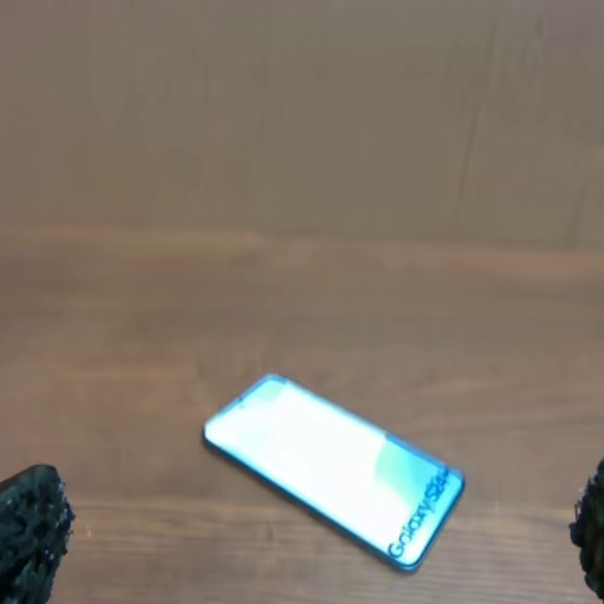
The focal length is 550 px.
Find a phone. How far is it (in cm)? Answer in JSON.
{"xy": [344, 468], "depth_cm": 32.8}
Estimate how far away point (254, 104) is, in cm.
56.6
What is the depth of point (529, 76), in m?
0.554
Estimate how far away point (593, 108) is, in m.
0.571
